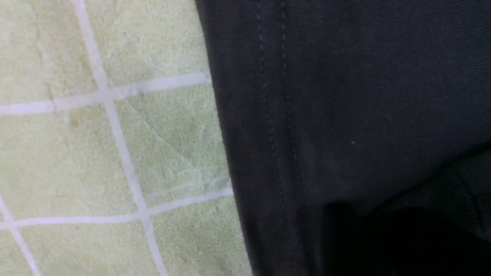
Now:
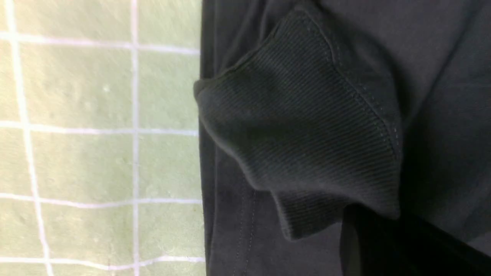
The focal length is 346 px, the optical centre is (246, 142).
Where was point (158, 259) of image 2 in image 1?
[146, 81]
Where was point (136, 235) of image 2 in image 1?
[87, 27]
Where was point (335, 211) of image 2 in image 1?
moved
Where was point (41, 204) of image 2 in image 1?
out of view
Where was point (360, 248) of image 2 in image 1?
on the gripper
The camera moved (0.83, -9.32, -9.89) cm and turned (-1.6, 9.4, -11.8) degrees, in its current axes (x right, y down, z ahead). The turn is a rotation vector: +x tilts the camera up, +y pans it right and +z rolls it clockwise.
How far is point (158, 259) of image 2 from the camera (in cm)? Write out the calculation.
Match in image 1: (146, 81)
Lens distortion: small
Corrected for the turn = (146, 81) rotated by (1.6, -9.4, 11.8) degrees = (97, 40)
Shift in y = 40 - 259 = -219 px
Pixels from centre = 40 - 142 = -102 px
Depth = (focal length * move down - pixels from centre * move ahead) / shift = (346 * (-9.32) - (-102) * (-9.89)) / (-219) = (-3224.72 - 1008.78) / (-219) = -4233.5 / (-219) = 19.3 cm
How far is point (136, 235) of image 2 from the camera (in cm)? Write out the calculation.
Match in image 1: (87, 27)
Lens distortion: small
Corrected for the turn = (87, 27) rotated by (1.6, -9.4, 11.8) degrees = (42, -34)
Shift in y = -34 - 235 = -269 px
Pixels from centre = -34 - 142 = -176 px
Depth = (focal length * move down - pixels from centre * move ahead) / shift = (346 * (-9.32) - (-176) * (-9.89)) / (-269) = (-3224.72 - 1740.64) / (-269) = -4965.36 / (-269) = 18.5 cm
